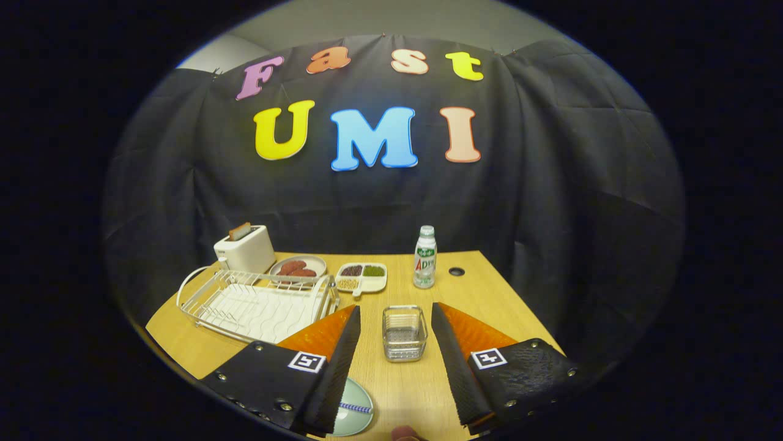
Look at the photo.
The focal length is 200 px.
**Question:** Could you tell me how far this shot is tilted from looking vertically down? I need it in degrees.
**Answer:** ~73°

